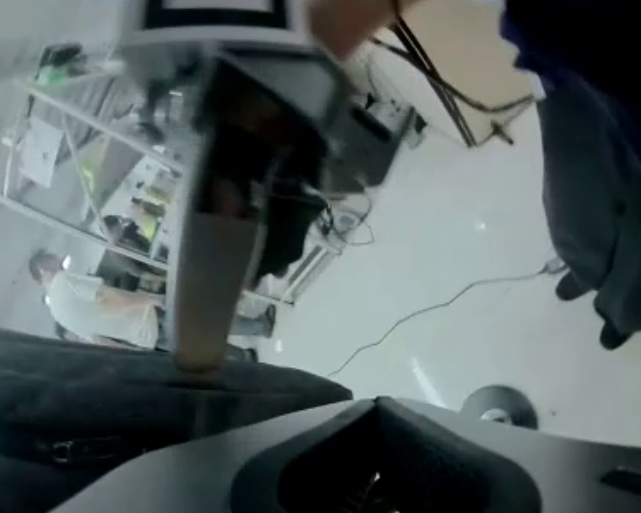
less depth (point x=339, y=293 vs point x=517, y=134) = point x=517, y=134
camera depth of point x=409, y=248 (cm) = 129.6
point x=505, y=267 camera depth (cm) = 88.4
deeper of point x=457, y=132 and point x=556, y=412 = point x=457, y=132
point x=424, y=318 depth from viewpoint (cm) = 108.5
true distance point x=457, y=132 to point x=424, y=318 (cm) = 100.7
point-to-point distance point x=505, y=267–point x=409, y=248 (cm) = 50.8
